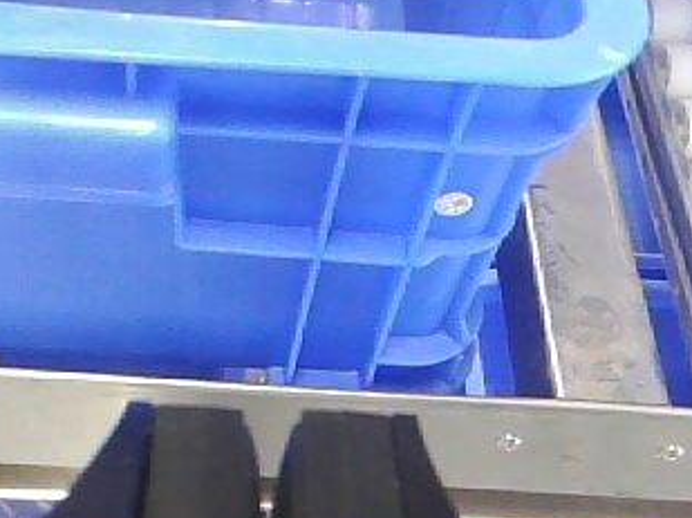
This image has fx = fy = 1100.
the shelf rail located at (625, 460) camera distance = 366 millimetres
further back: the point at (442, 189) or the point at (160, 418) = The point at (442, 189)
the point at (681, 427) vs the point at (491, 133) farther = The point at (681, 427)
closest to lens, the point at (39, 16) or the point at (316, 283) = The point at (39, 16)
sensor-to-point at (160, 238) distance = 305 millimetres
